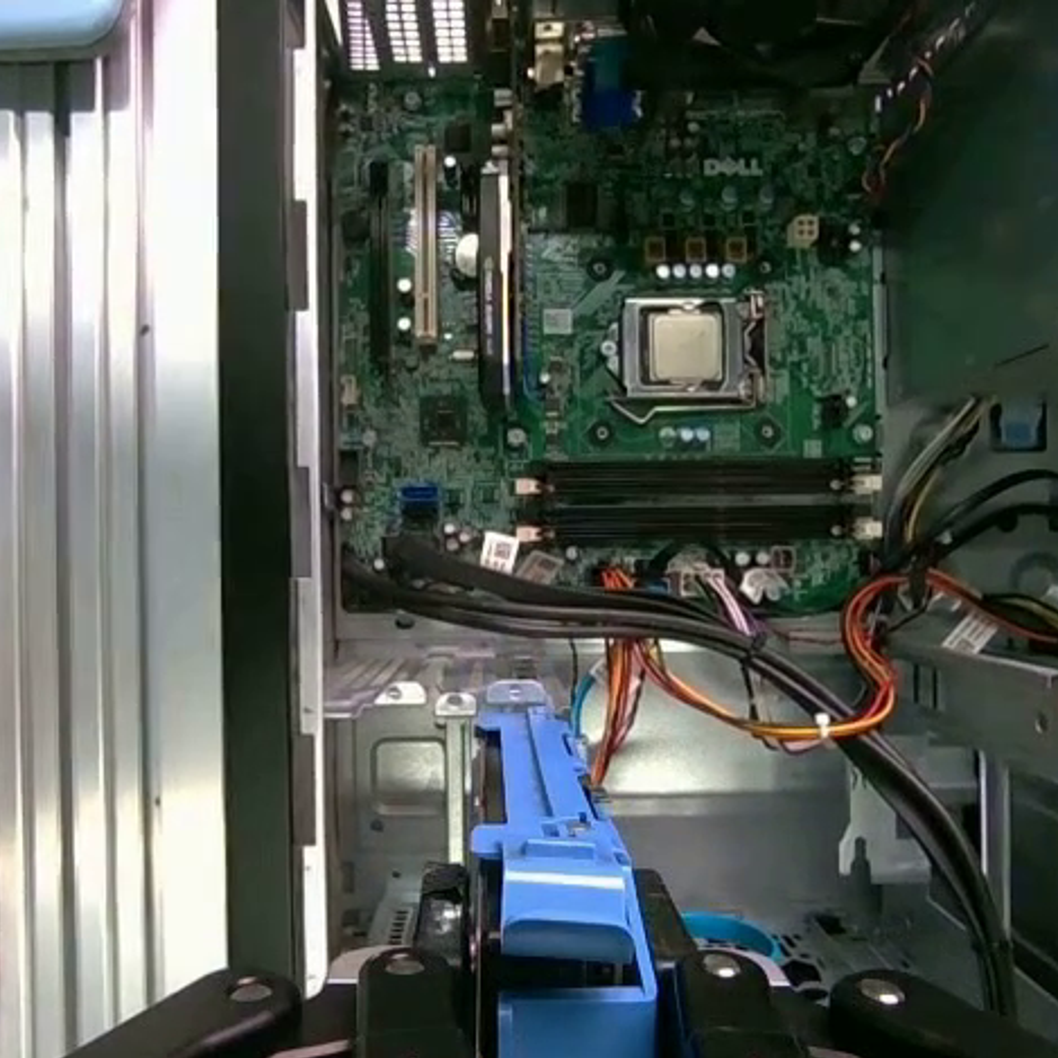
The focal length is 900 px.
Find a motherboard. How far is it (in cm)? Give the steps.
Position in the image: (610, 292)
Edges: (337, 324), (874, 324)
Apparent size = 874 − 337 = 537 px
Physical size ≈ 24.3 cm
Distance from the camera = focal length × physical size / apparent size = 900 × 24.3 / 537 = 40.7 cm
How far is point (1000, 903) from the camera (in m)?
0.300
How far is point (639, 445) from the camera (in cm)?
40.1
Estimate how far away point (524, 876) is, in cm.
12.6
